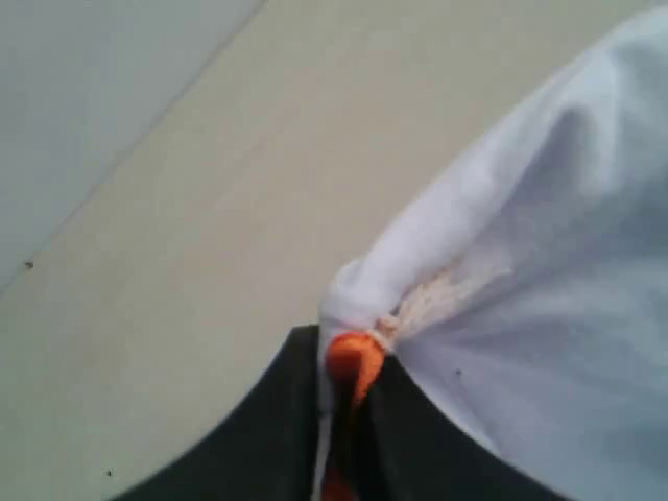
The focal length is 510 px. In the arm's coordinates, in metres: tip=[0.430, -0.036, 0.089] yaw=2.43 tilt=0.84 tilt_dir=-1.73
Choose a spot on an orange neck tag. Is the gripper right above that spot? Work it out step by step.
Orange neck tag: at (353, 360)
Going straight down, the gripper lands at: (461, 379)
Error right in the image ≈ 0.016 m (measured parallel to the ground, though from here the point appears left of the landing spot)
Error up in the image ≈ -0.001 m
Image right, in the arm's axes = (cos(yaw), sin(yaw)) = (cos(2.43), sin(2.43)) = (-0.757, 0.653)
Image up, in the arm's axes = (-sin(yaw), cos(yaw)) = (-0.653, -0.757)
Move = error right · image right + error up · image up = 0.016 · (-0.757, 0.653) + (-0.001) · (-0.653, -0.757) = (-0.011, 0.011) m
Goal = tip + move = (0.430, -0.036) + (-0.011, 0.011) = (0.419, -0.025) m
Length of the move = √((-0.011)² + 0.011²) = 0.016 m
Lined up (within 0.02 m)? 0.016 < 0.02, so yes
